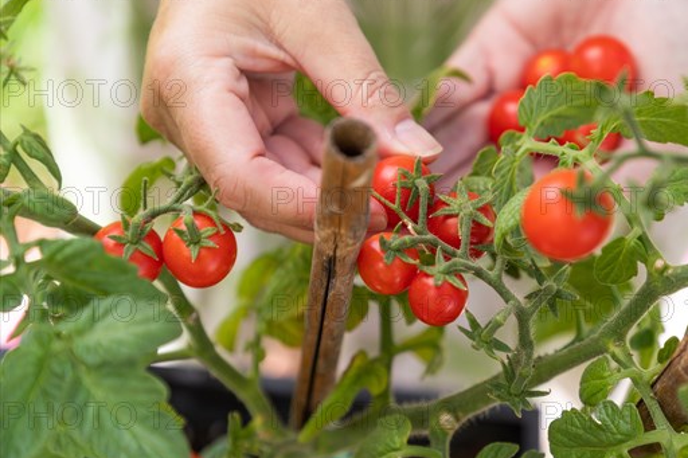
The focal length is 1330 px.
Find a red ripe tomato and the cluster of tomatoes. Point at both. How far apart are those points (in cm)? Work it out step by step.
Red ripe tomato: at (563, 218), depth ≈ 36.9 cm
Cluster of tomatoes: at (407, 273), depth ≈ 46.1 cm
Gap across the image ≈ 4.6 cm
Depth gap = 46.1 - 36.9 = 9.2 cm
Total distance = √(gap across the image² + depth gap²) = √(4.6² + 9.2²) = 10.3 cm
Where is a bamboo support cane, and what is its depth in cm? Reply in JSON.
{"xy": [333, 258], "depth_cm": 44.0}
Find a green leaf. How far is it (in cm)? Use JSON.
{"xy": [94, 270], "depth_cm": 40.6}
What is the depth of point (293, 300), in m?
0.596
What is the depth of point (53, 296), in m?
0.430
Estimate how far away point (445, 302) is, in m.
0.457
